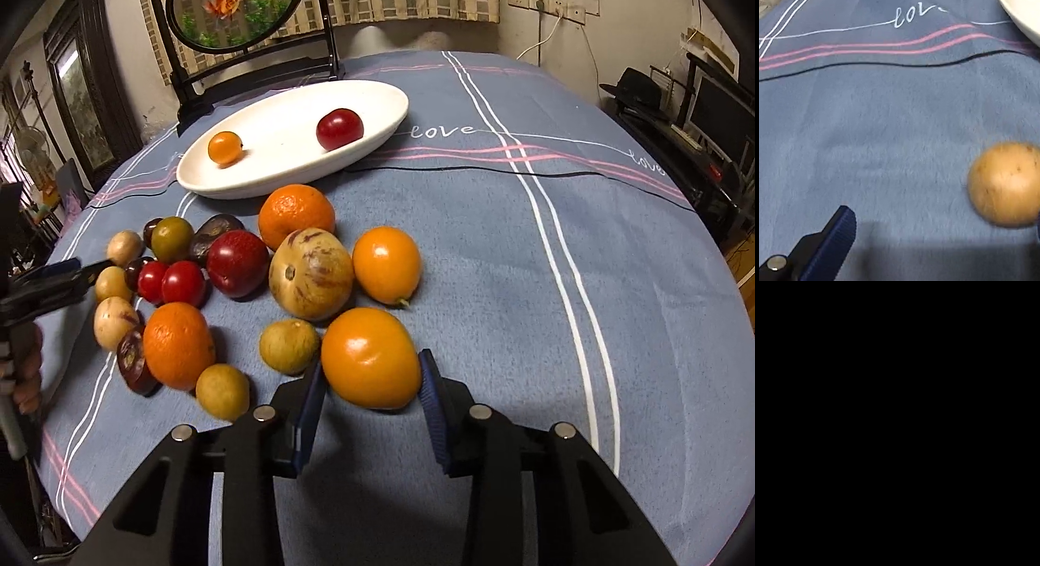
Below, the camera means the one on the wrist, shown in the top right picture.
Operator: How far does the camera sit from the spot at pixel x=839, y=157?
Robot: ~173 millimeters
Operator: For this image, is the camera closer to the spot at pixel x=949, y=116 or not, when compared with the blurred tan fruit @ x=1011, y=184?
Robot: No
Operator: From where this photo was taken, how far away is the spot at pixel x=989, y=269?
Robot: ~113 millimeters
Operator: closer one? the spot at pixel x=873, y=137 / the spot at pixel x=992, y=1
Robot: The spot at pixel x=873, y=137
